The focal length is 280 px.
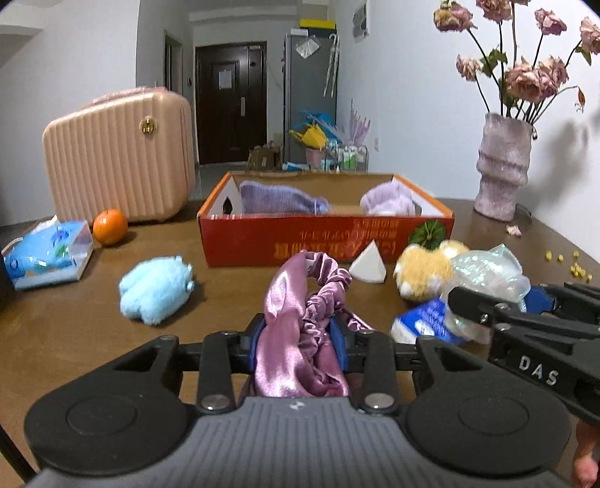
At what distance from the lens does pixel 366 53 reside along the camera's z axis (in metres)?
1.723

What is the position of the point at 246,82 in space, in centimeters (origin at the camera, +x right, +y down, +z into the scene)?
(-84.5, -275.9, 396.4)

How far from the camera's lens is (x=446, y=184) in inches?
42.37

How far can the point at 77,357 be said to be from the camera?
0.196 meters

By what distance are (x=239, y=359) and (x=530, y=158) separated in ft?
2.947

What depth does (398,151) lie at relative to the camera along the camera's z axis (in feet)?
4.899

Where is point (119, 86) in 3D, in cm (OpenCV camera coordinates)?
(-169.5, -155.3, 191.4)

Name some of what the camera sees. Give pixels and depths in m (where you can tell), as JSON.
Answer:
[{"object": "pink suitcase", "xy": [120, 158], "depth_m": 0.395}, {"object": "blue packet", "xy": [424, 319], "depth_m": 0.226}, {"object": "tissue pack", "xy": [47, 255]}, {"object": "pink satin bonnet", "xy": [296, 300], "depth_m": 0.133}, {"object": "white foam cone", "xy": [369, 265], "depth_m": 0.319}, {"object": "orange cardboard box", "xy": [326, 240], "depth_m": 0.335}]

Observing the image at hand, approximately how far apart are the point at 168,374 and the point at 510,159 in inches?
26.27

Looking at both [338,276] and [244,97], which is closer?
[338,276]

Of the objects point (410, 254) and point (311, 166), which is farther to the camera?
point (311, 166)

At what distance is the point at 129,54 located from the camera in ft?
5.824

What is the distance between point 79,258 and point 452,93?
4.308 ft

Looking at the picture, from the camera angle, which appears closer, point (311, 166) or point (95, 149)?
point (95, 149)

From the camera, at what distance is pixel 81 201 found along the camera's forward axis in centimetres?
41.2

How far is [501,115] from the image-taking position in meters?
0.434

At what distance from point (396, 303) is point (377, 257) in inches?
2.39

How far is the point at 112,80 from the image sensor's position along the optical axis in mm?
1861
